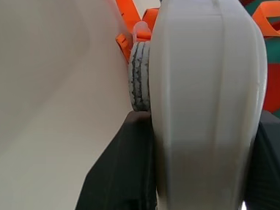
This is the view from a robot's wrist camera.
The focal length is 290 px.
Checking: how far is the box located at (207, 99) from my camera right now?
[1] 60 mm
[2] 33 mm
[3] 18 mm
1
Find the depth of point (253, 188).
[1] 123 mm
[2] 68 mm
2
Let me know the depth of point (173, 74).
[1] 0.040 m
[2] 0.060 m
2
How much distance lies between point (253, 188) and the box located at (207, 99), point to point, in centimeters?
2.6 cm
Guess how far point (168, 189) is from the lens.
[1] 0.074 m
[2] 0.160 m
1
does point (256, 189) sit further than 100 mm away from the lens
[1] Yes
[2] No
2
